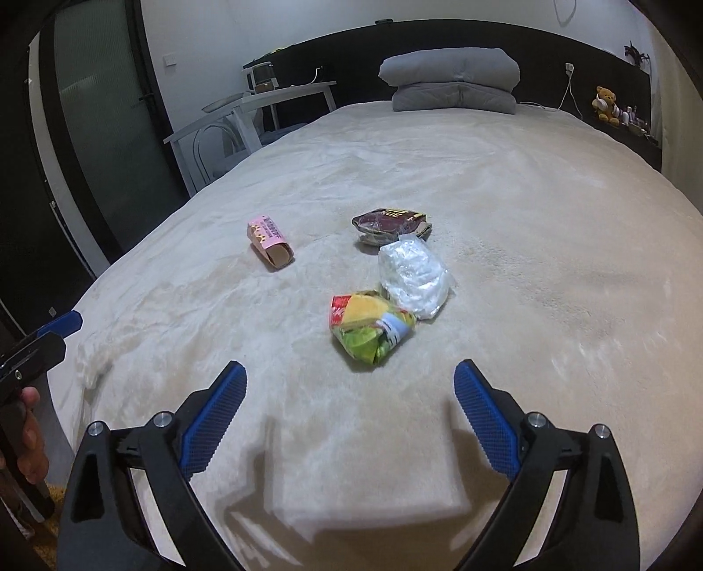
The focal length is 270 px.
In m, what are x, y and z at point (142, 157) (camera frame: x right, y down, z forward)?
(-1.099, -0.716, 0.994)

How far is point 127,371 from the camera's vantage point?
184 millimetres

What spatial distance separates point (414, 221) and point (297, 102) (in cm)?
191.4

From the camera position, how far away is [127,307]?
0.840 ft

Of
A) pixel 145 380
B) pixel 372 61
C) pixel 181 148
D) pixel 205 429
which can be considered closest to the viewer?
pixel 205 429

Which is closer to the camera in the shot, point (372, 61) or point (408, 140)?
point (408, 140)

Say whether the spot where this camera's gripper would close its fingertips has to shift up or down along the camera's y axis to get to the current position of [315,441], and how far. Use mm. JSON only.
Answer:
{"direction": "down", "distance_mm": 46}

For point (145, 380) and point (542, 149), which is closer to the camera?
point (145, 380)

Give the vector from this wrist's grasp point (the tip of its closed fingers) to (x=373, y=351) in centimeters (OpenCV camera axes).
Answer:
(1.3, -0.3, 1.7)

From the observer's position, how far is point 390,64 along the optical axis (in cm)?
94.7

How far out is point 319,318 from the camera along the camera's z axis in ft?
0.66

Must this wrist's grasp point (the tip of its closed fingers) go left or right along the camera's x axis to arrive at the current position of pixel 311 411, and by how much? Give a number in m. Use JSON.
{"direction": "left", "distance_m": 0.022}

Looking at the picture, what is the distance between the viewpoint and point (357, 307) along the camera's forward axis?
0.17 m

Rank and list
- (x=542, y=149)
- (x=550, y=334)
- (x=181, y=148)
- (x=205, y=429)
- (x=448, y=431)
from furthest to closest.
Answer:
1. (x=181, y=148)
2. (x=542, y=149)
3. (x=550, y=334)
4. (x=448, y=431)
5. (x=205, y=429)

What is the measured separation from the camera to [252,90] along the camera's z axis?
1.18 meters

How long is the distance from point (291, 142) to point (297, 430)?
34.47 inches

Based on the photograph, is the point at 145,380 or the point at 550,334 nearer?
the point at 550,334

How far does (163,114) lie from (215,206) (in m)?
1.27

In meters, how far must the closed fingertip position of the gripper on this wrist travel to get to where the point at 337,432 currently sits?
0.04

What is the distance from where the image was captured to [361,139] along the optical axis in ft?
2.05

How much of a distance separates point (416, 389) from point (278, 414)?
82 millimetres

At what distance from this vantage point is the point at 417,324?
0.584 feet

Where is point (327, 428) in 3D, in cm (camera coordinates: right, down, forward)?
(-1.1, 7.6, 13.5)

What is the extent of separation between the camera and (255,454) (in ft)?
0.43

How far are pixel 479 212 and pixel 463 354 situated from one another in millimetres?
172

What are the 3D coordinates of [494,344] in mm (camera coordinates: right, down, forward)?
(93, 33, 151)

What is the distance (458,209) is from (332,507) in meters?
0.28
